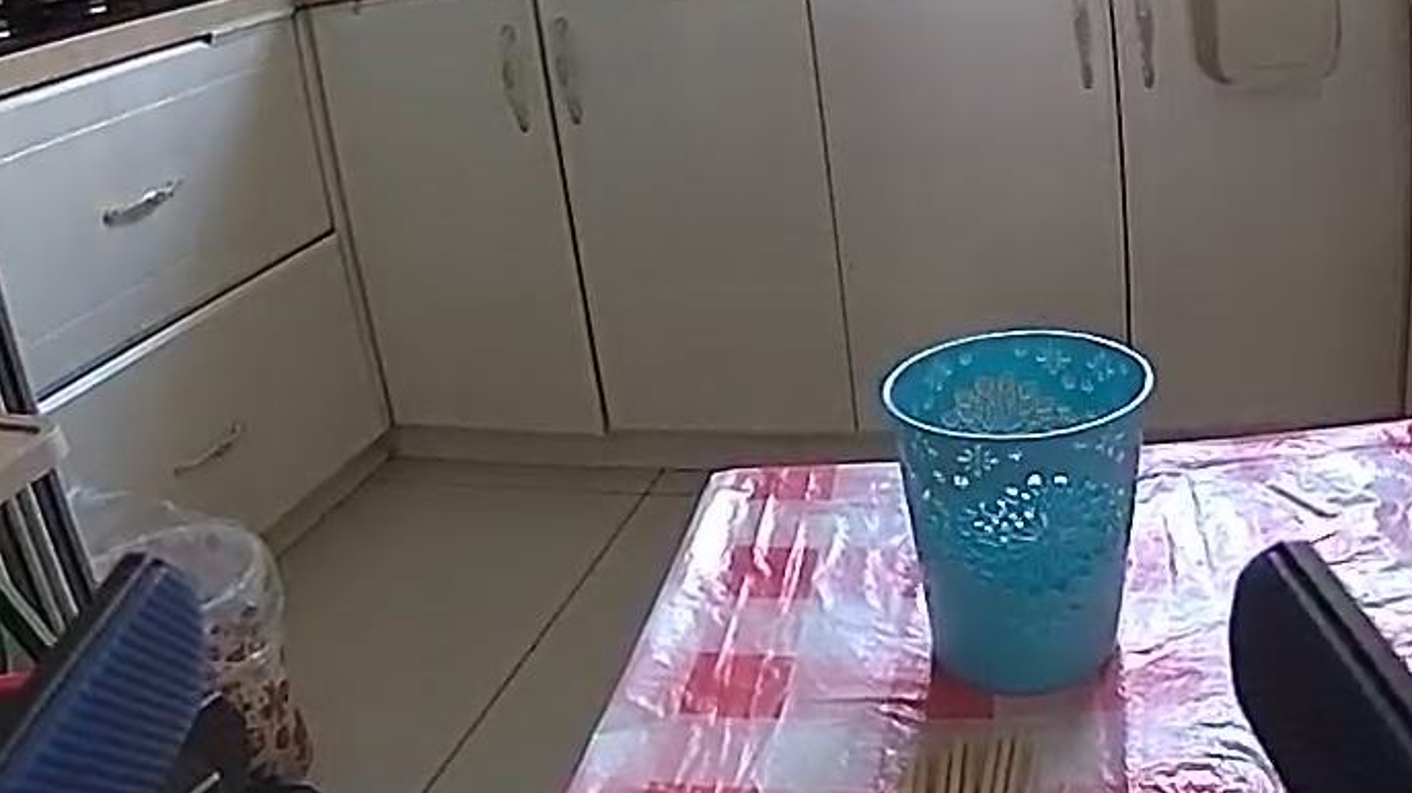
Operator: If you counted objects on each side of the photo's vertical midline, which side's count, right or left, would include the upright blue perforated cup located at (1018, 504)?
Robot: Right.
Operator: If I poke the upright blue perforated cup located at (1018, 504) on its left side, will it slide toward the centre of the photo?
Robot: No.
